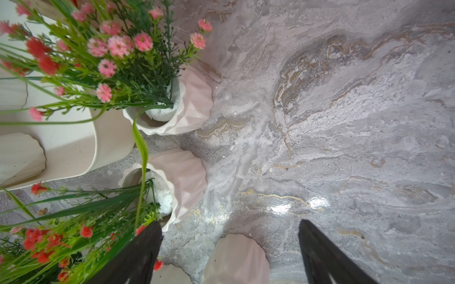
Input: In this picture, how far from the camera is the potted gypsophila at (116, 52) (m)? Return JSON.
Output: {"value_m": 0.086}
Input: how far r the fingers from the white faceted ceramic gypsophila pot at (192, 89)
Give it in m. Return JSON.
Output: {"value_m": 0.135}
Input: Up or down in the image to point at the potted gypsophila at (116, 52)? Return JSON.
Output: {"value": "up"}
